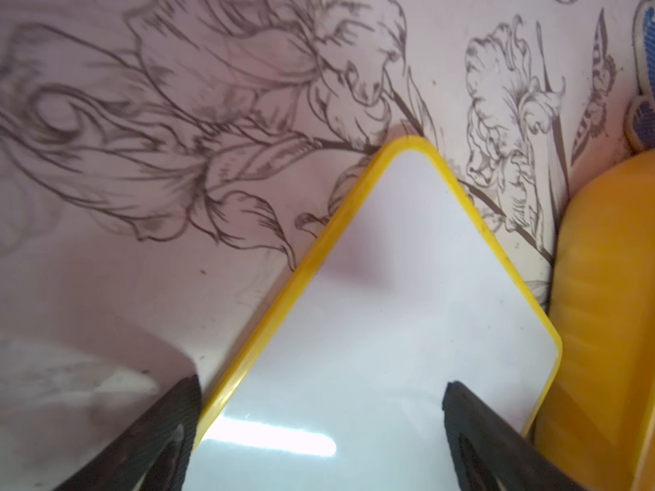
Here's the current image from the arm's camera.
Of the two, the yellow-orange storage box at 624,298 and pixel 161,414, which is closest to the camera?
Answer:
Pixel 161,414, by the look of it.
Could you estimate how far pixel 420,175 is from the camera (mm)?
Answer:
Depth: 126 mm.
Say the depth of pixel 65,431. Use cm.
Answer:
Looks like 7.9 cm.
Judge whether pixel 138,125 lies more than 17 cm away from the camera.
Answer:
No.
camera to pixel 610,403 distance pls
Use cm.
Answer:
Depth: 20.4 cm.
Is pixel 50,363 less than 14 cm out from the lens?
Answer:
Yes.
